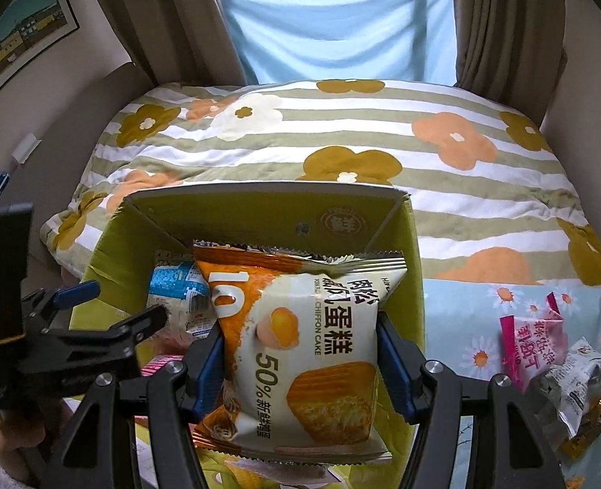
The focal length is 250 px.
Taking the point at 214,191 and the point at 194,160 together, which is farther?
the point at 194,160

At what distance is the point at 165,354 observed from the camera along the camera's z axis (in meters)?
0.23

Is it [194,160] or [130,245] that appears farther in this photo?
[194,160]

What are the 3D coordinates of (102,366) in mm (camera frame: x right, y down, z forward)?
(-102, 62, 89)

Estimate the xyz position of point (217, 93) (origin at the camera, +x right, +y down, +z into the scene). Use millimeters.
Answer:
(-414, -761, 1065)

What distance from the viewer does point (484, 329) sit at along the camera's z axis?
0.728ft

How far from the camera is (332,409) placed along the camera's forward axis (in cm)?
7.9

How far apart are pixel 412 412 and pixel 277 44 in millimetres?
1448

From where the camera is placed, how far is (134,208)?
0.26 m

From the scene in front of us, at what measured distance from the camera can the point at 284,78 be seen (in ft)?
3.87

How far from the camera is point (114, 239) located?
23.7 cm

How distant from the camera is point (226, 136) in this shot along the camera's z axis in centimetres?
80.1

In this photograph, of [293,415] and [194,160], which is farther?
[194,160]

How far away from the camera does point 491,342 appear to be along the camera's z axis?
212mm

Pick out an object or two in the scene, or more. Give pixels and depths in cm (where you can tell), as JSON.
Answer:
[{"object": "grey packet", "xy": [582, 379]}, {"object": "green box", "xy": [409, 259]}, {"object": "flowered quilt", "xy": [466, 176], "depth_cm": 56.1}, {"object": "daisy-print sheet", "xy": [466, 325], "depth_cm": 23.1}, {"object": "pink packet", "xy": [528, 334]}]

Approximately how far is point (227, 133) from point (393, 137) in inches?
21.74

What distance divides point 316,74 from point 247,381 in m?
1.42

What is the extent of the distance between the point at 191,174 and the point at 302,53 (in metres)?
0.89
